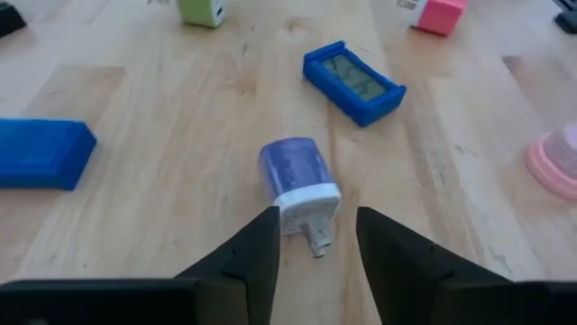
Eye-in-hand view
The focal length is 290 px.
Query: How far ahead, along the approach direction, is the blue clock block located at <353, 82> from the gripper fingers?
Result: The blue clock block located at <353, 82> is 9.4 cm ahead.
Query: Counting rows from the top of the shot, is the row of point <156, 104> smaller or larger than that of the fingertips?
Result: The row number is smaller for point <156, 104>.
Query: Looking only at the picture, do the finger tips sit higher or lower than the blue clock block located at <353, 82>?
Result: The finger tips are lower in the picture.
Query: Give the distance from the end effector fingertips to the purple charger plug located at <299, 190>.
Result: Looks like 1.4 cm.
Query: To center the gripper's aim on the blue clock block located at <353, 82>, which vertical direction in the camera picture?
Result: Up, toward the blue clock block located at <353, 82>.
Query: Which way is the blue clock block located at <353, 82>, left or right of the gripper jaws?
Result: I'd say right.
